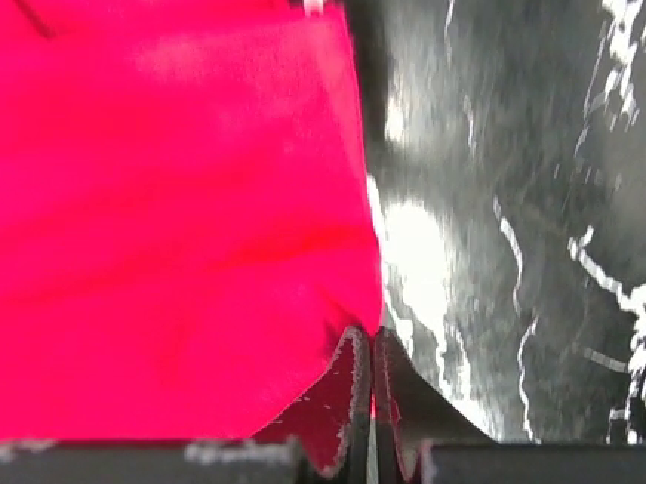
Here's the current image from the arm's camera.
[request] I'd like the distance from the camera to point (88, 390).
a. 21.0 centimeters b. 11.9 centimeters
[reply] a
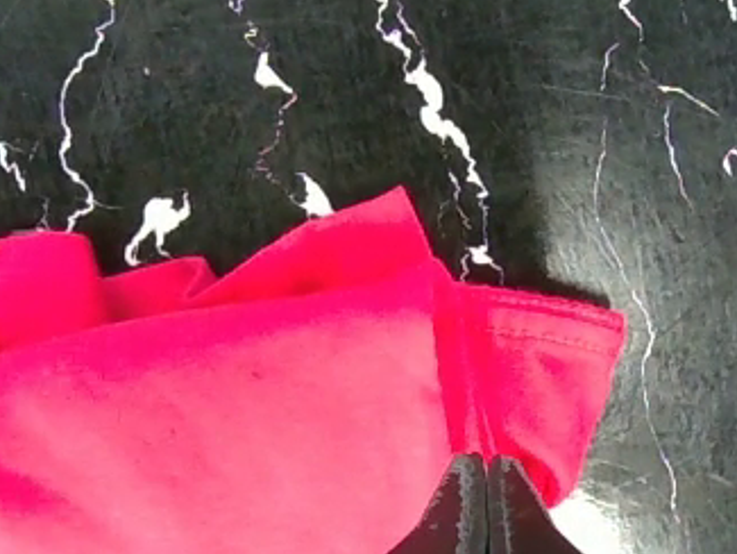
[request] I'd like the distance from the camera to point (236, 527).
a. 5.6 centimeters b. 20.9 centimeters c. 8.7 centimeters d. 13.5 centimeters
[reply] b
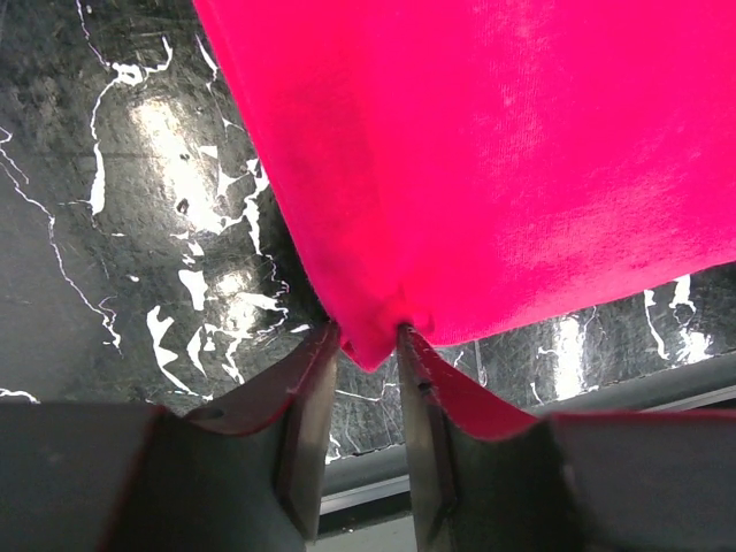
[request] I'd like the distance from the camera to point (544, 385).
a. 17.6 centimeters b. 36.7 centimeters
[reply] a
